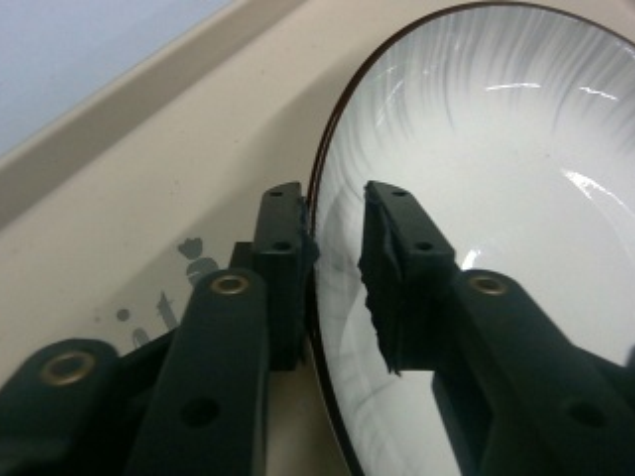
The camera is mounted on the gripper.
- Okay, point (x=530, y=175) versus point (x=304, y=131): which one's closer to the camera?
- point (x=304, y=131)
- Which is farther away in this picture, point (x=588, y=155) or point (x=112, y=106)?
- point (x=588, y=155)
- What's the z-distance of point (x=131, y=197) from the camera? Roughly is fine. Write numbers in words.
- eleven centimetres
